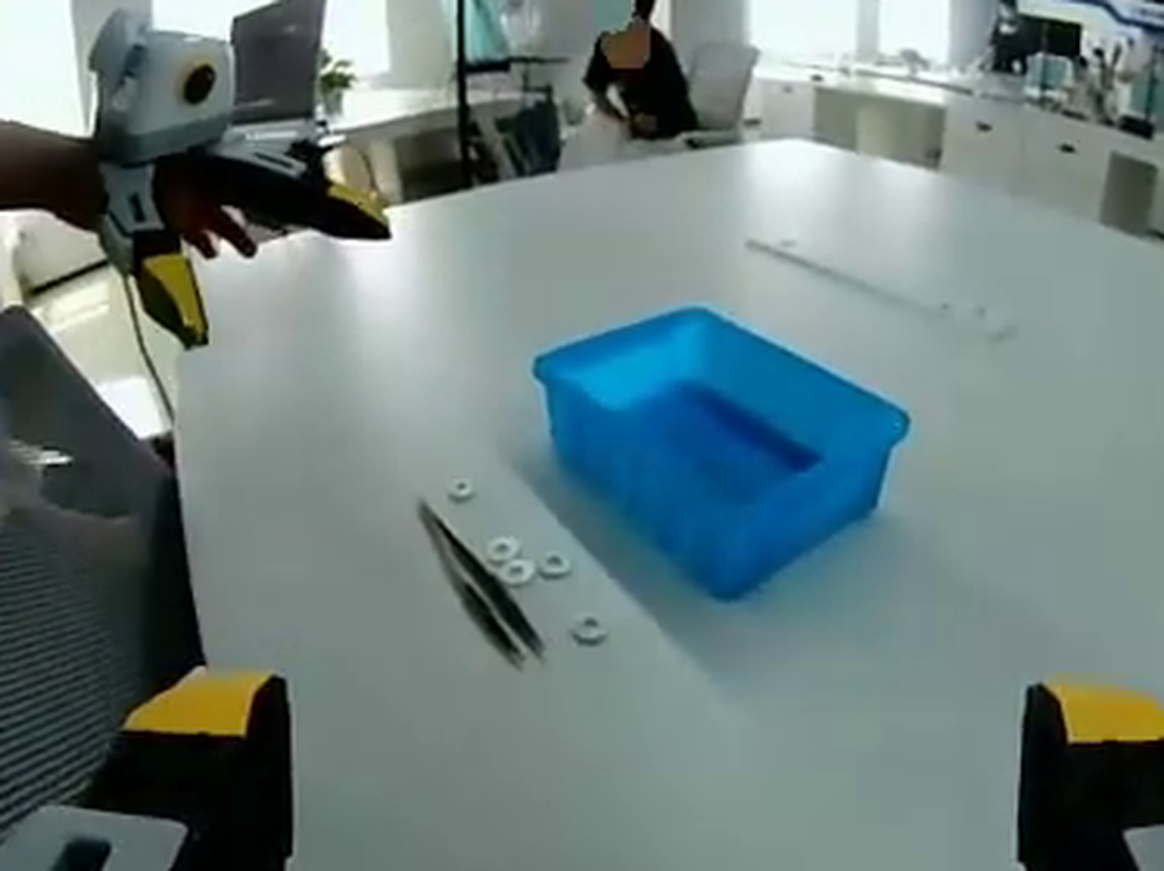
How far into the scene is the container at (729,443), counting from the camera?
approx. 369 millimetres
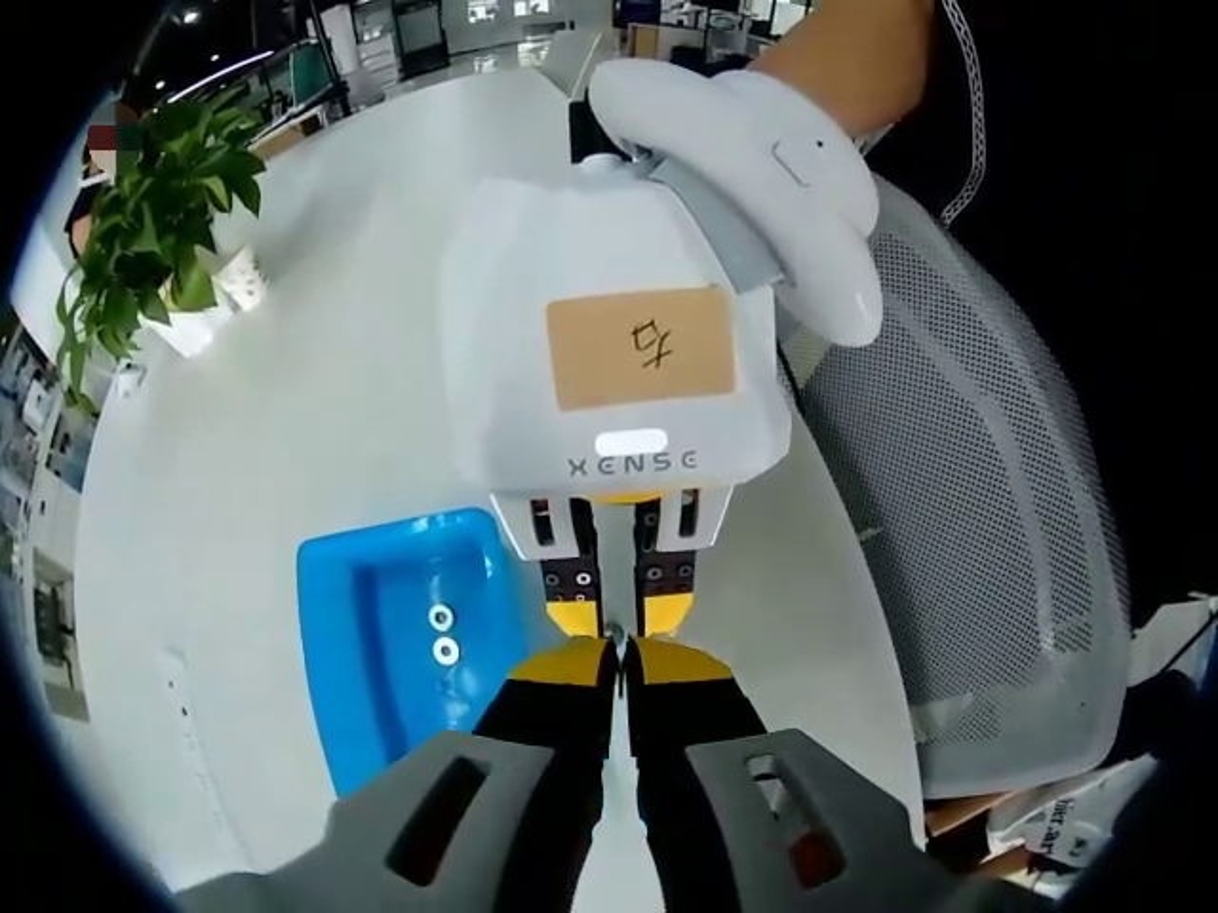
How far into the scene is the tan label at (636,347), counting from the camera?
approx. 51 millimetres
